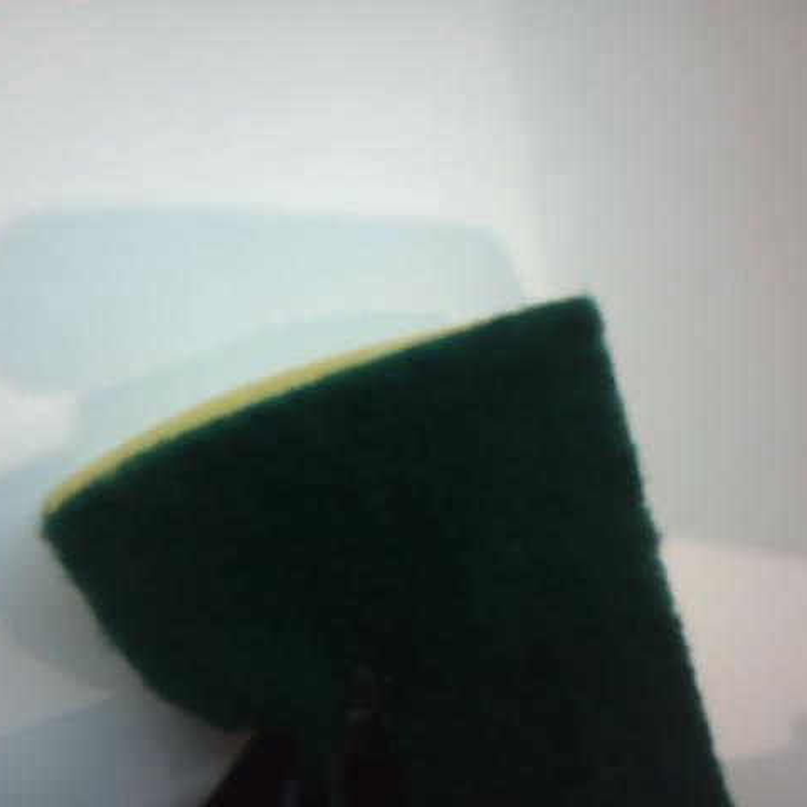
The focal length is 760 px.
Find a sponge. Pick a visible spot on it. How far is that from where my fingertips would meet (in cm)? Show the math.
Where the fingertips would meet: at (324, 711), depth ≈ 9.5 cm
Sponge: at (412, 513), depth ≈ 8.2 cm
Forward = object depth − fingertip depth = 8.2 − 9.5 = -1.3 cm
Right of the fingertips ≈ 1.1 cm
Down from the fingertips ≈ -2.6 cm
Straight-line distance = √(forward² + right² + down²) = √((-1.3)² + 1.1² + (-2.6)²) = 3.1 cm
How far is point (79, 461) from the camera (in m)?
0.101
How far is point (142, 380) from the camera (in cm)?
10.5
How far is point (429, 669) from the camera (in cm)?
8.6
